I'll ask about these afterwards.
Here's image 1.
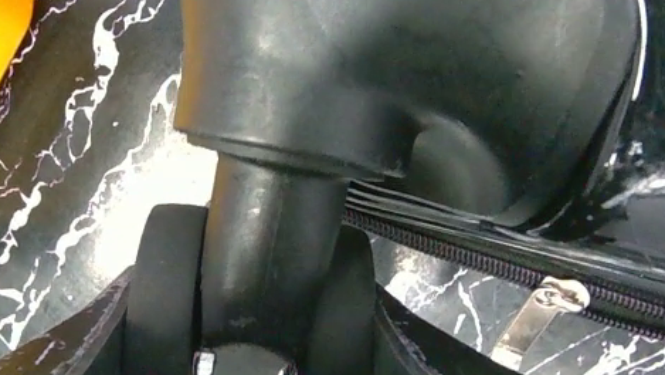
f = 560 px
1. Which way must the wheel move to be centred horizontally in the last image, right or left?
Right.
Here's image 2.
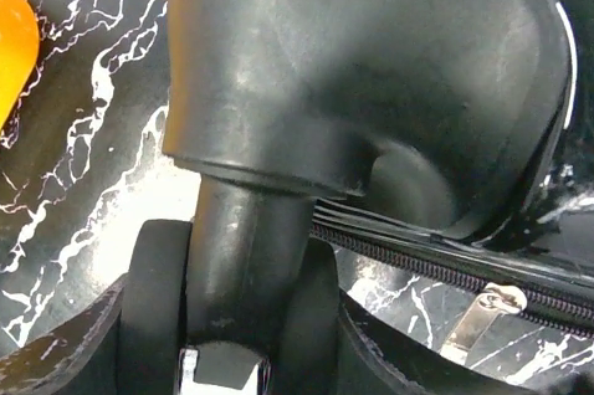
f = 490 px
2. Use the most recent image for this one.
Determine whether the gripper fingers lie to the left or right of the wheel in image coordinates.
Right.
